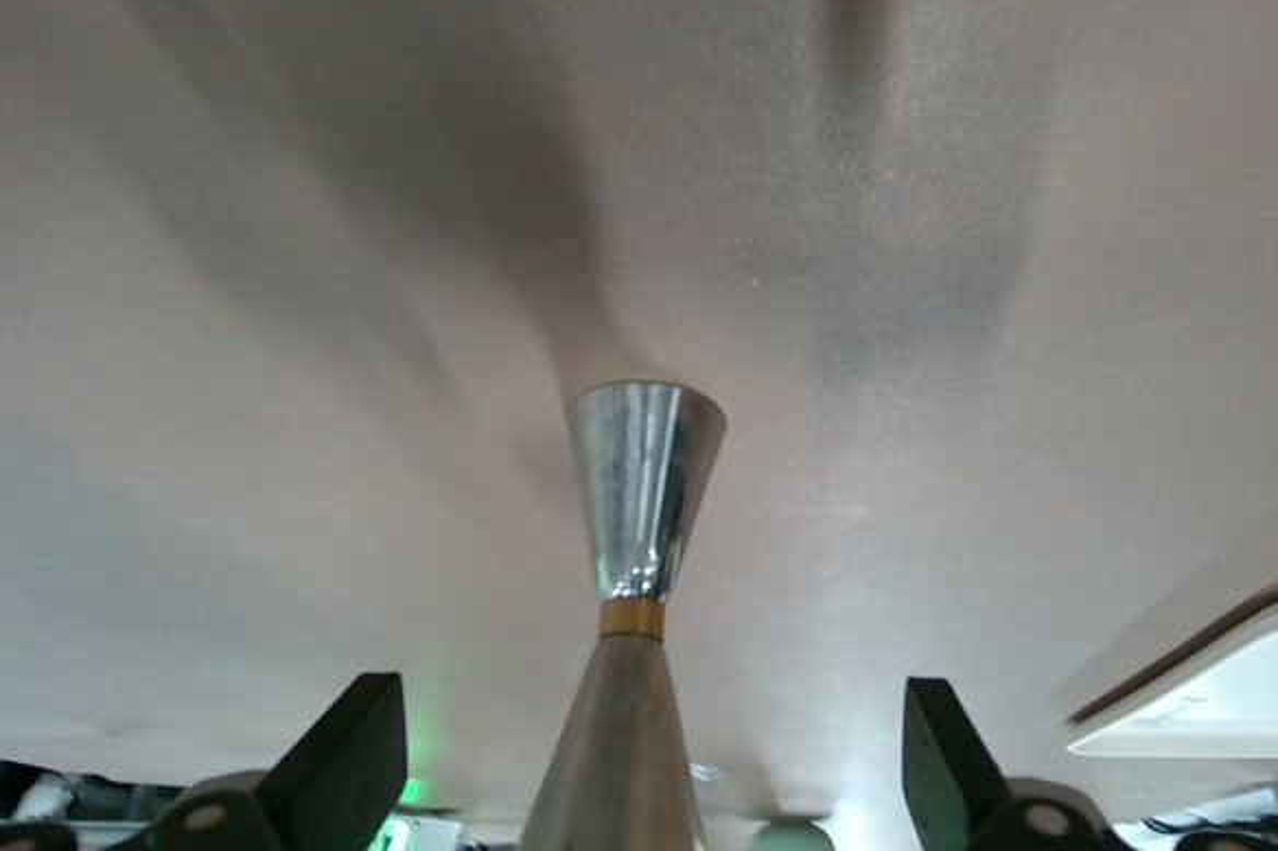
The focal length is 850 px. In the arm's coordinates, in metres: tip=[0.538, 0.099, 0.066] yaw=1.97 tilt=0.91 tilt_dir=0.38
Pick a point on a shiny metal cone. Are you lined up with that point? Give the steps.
Shiny metal cone: pixel (609, 849)
Going straight down, the gripper lands at: (653, 725)
Offset right in the picture ≈ -0.005 m
Offset up in the picture ≈ 0.015 m, after correcting for the viewing angle (in raw pixels, the point is below the landing spot)
Picture right, in the arm's axes = (cos(yaw), sin(yaw)) = (cos(1.97), sin(1.97)) = (-0.389, 0.921)
Picture up, in the arm's axes = (-sin(yaw), cos(yaw)) = (-0.921, -0.389)
Move = offset right × picture right + offset up × picture up = -0.005 × (-0.389, 0.921) + 0.015 × (-0.921, -0.389) = (-0.012, -0.010) m
Goal = tip + move = (0.538, 0.099) + (-0.012, -0.010) = (0.526, 0.089) m
Length of the move = √((-0.012)² + (-0.010)²) = 0.016 m
Lined up (within 0.02 m)? 0.016 < 0.02, so yes
